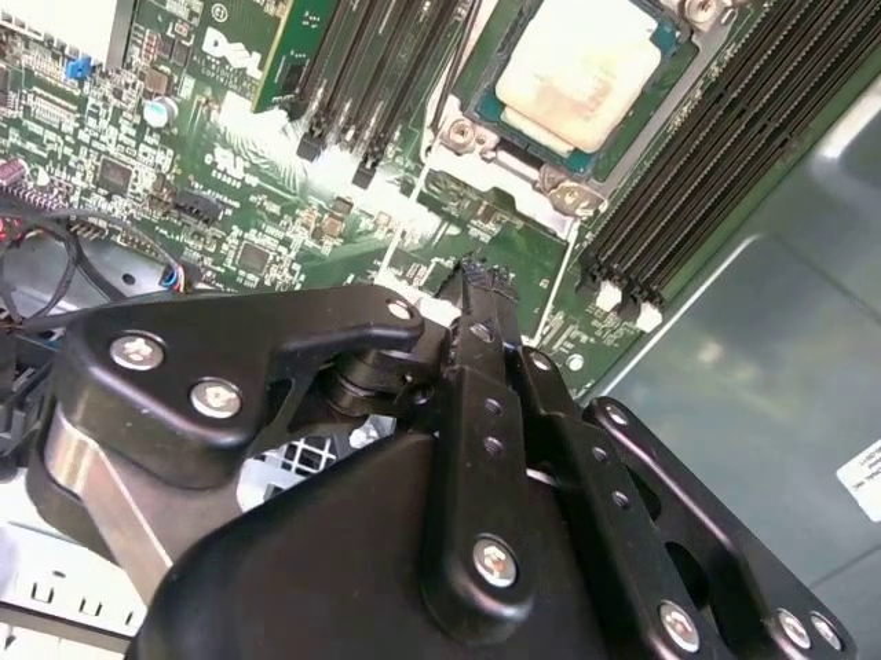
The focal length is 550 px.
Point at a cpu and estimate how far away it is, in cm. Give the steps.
Location: (578, 81)
Opposite edges: (524, 32), (632, 105)
Apparent span = √((632 − 524)² + (105 − 32)²) = 130 px
Real span ≈ 4.3 cm
Depth = focal length × real span / apparent span = 550 × 4.3 / 130 = 18.2 cm
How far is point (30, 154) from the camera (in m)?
0.202
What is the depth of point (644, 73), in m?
0.176
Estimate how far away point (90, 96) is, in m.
0.190
